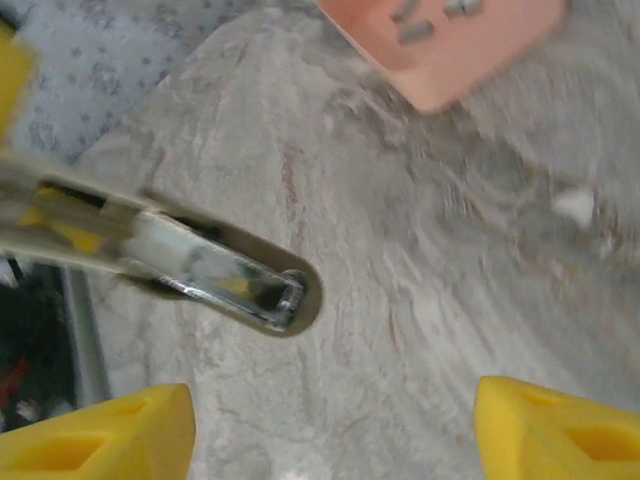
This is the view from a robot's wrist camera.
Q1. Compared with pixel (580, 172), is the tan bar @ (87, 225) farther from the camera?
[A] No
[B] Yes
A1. A

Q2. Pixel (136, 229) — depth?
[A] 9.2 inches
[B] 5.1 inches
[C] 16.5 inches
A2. B

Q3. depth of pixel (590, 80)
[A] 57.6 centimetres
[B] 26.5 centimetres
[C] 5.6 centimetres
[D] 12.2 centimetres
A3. B

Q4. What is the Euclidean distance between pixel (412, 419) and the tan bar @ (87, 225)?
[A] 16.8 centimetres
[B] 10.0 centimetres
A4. A

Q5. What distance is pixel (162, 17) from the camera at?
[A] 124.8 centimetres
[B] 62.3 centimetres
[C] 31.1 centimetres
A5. B

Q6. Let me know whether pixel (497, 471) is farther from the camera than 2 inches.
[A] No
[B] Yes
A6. B

